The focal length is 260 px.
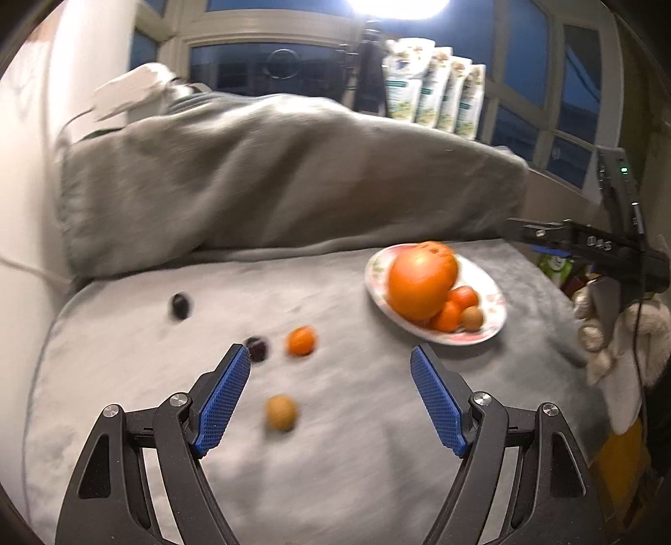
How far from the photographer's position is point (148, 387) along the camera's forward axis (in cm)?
17.2

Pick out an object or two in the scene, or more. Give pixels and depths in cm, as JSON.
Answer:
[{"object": "brown fruit", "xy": [281, 413], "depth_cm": 16.4}, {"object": "grey blanket", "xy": [356, 461], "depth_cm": 15.1}]

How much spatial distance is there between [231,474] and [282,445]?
4.6cm

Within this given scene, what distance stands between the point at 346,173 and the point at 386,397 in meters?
0.261

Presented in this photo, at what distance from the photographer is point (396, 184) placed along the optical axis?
34.5 centimetres

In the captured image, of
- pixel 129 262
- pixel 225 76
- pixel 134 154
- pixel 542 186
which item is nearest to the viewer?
pixel 134 154

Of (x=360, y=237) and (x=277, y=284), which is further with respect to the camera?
(x=360, y=237)

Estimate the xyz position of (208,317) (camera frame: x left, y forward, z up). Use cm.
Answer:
(12.9, 24.9, -4.1)

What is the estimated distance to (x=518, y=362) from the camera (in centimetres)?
22.5

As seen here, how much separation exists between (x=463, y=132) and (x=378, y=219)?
0.397 m

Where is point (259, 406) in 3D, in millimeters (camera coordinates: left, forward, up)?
(56, 183, -102)

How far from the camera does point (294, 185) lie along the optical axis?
1.015 ft

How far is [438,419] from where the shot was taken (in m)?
0.080

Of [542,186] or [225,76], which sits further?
[225,76]

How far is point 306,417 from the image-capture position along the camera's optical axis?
0.592 ft

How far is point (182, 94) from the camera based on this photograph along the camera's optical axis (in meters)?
0.211

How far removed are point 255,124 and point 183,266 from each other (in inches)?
8.03

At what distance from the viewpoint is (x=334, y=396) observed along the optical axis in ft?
0.648
